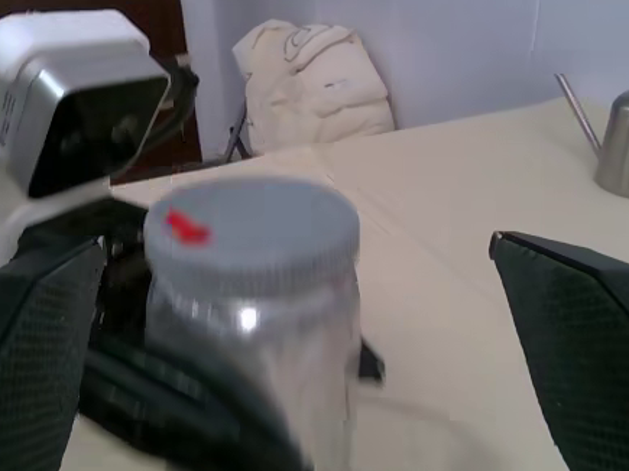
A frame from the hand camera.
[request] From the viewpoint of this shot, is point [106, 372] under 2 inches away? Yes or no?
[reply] no
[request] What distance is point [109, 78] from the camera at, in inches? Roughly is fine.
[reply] 5 inches
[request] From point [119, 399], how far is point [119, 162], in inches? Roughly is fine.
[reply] 3 inches
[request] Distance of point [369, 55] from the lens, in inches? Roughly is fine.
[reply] 48 inches
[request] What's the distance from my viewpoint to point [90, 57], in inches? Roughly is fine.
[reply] 5 inches
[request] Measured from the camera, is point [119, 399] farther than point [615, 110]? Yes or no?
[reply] no
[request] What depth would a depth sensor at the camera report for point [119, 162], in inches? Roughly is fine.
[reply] 6 inches
